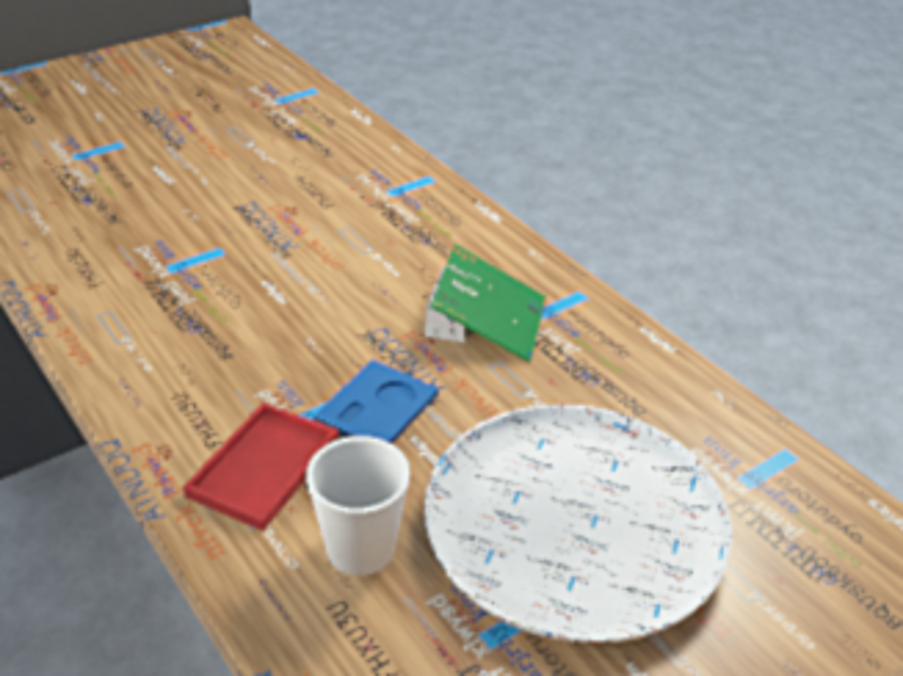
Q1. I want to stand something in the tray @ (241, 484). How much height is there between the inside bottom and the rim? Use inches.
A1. About 0.3 inches

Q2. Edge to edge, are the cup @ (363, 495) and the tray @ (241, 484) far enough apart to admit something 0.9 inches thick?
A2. Yes

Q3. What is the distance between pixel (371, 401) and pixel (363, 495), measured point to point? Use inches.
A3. About 5.4 inches

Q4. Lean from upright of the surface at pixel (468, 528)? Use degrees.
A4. About 89°

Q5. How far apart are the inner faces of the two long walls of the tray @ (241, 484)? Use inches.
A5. About 2.8 inches

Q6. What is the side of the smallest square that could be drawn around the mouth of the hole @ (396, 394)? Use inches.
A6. About 1.5 inches

